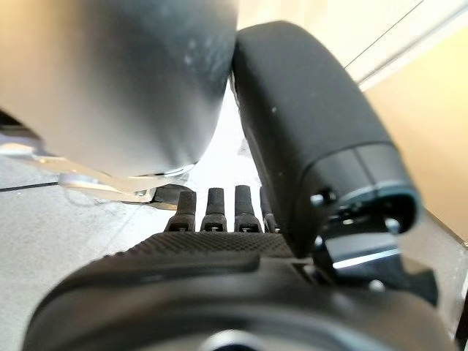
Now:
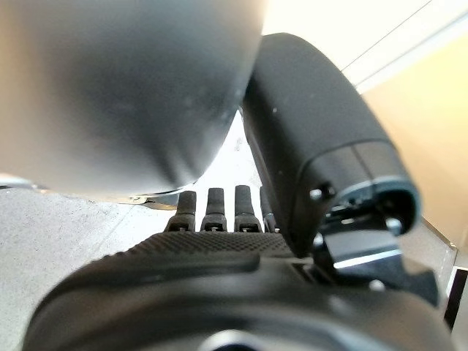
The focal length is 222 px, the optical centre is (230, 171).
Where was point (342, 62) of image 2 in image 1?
[345, 59]
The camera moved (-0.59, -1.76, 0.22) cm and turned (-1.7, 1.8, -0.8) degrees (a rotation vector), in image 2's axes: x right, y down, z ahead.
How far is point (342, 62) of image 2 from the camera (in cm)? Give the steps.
Match in image 1: (345, 59)
Lens distortion: small
With the camera's turn undone = (345, 59) rotated by (1.7, -1.8, 0.8) degrees = (340, 54)
Disparity in y = 54 - 62 = -8 px, too small to triangulate
Estimated depth ≈ 47.3 cm
